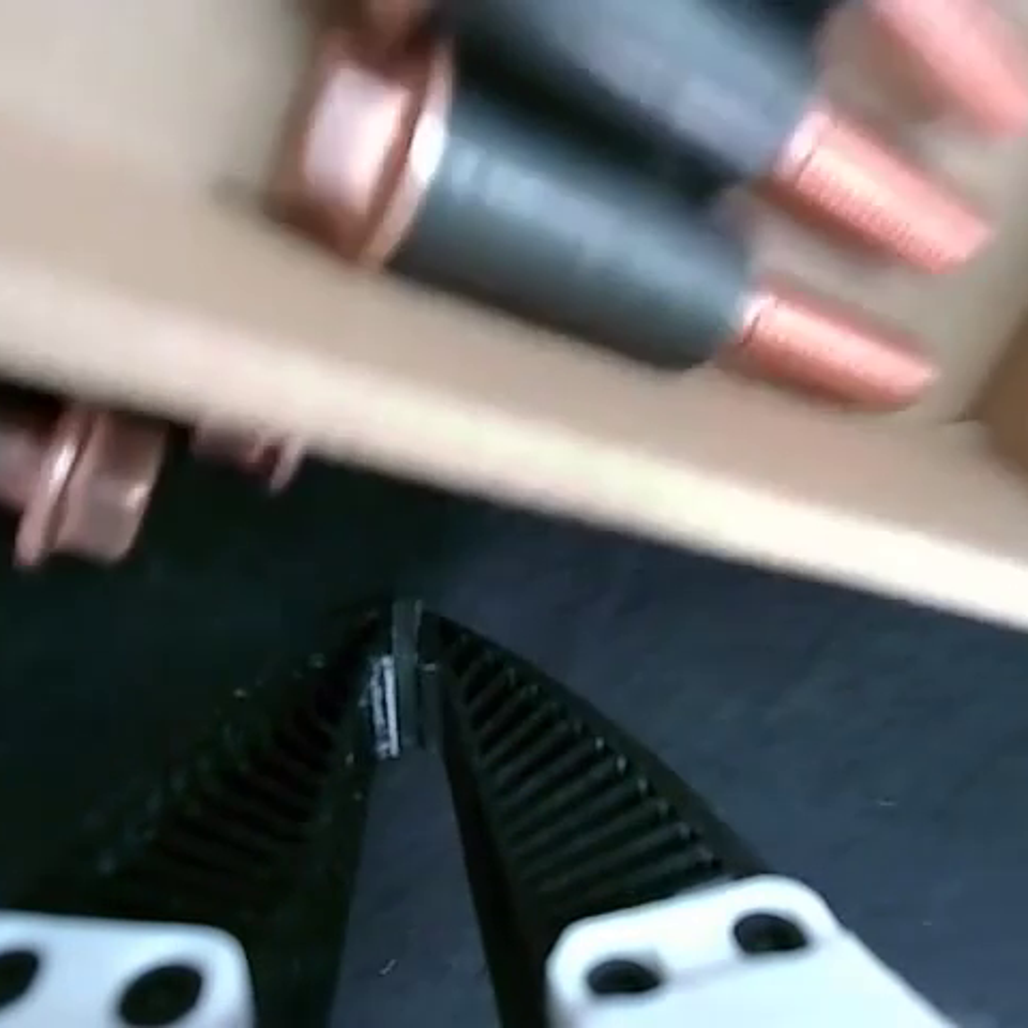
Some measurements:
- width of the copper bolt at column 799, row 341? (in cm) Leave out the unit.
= 1.2
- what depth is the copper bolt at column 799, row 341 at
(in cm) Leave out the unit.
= 12.9
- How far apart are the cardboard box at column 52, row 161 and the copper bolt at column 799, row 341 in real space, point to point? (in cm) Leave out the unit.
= 9.2
